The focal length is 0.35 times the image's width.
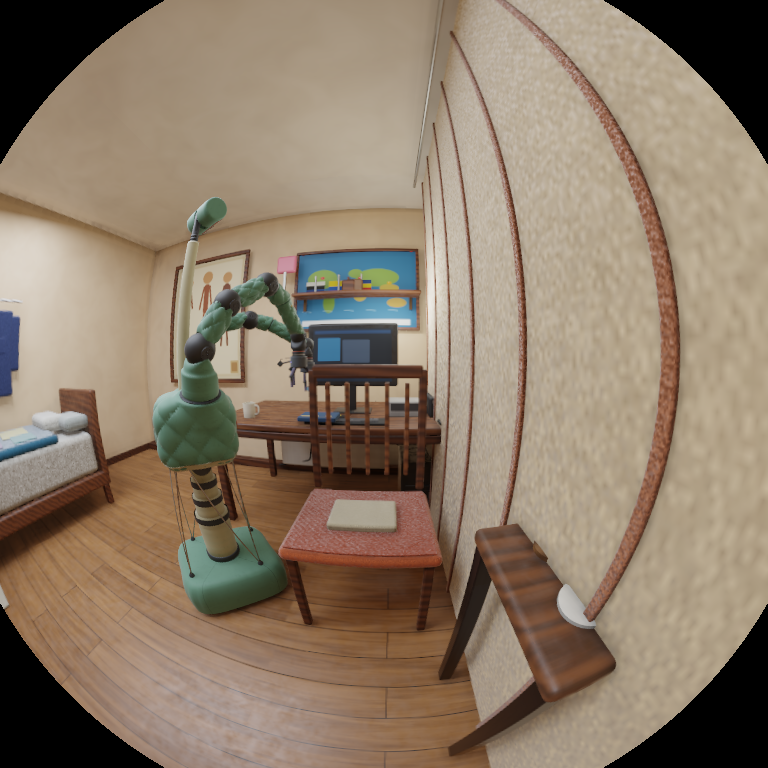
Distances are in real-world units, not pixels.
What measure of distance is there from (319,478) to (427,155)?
2.310 meters

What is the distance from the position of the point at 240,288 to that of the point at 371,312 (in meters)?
1.694

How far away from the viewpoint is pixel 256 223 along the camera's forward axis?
237.5 cm

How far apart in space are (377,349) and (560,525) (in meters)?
1.552

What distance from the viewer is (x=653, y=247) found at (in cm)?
14.5

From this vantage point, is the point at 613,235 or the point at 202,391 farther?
the point at 202,391

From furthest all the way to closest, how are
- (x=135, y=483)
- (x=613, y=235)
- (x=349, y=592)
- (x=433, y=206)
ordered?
1. (x=135, y=483)
2. (x=433, y=206)
3. (x=349, y=592)
4. (x=613, y=235)

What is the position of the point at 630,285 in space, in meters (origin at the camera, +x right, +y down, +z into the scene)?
(0.288, -0.115, 0.201)

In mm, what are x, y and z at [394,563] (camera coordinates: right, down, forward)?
(34, 574, 719)

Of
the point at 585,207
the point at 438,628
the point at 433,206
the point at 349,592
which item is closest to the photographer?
the point at 585,207

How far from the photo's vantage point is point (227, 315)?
771 millimetres

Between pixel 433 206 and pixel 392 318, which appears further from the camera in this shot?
pixel 392 318

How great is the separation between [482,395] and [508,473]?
0.274 meters

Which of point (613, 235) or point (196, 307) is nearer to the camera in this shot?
point (613, 235)

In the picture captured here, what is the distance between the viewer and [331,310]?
2.428 metres

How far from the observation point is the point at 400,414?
1663mm

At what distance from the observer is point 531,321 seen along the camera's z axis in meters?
0.463

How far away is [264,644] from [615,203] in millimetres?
1553

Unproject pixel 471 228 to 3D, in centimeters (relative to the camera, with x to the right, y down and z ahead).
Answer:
(29.9, -53.1, 77.0)

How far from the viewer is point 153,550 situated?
958mm

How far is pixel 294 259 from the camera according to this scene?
224.5cm

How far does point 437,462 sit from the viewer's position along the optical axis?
57.69 inches

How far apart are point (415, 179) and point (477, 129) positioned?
147.4 cm
